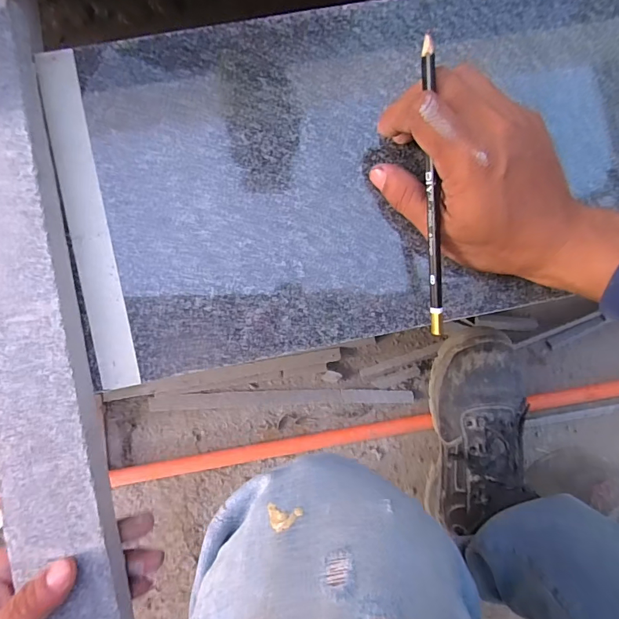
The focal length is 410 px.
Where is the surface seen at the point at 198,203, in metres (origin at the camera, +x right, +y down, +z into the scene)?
(-0.072, -0.069, 0.265)

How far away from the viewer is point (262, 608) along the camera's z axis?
0.168m

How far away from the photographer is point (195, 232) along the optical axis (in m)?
0.265

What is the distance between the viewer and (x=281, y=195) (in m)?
0.268

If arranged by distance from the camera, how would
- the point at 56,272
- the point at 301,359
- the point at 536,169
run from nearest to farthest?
the point at 536,169
the point at 56,272
the point at 301,359

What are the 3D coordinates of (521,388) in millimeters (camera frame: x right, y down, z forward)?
(243, 91, 467)

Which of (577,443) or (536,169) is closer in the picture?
(536,169)

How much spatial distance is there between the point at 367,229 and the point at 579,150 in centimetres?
15.3

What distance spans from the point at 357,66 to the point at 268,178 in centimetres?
9.6

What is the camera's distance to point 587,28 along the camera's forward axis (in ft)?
0.895

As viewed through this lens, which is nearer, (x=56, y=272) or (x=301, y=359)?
(x=56, y=272)

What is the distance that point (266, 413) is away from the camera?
54.2cm

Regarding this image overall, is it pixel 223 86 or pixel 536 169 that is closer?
pixel 536 169

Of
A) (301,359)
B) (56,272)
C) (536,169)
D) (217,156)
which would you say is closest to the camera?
(536,169)

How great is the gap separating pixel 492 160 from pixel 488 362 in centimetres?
28.9

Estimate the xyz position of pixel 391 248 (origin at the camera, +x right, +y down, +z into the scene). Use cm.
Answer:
(5.5, -4.0, 27.1)

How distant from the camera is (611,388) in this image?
0.553 meters

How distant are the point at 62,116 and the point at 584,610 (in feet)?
1.549

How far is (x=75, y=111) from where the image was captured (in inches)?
10.25

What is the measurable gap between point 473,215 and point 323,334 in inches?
4.51

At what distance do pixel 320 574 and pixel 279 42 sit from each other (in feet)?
0.993

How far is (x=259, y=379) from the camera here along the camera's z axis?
532mm

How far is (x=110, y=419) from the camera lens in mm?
529
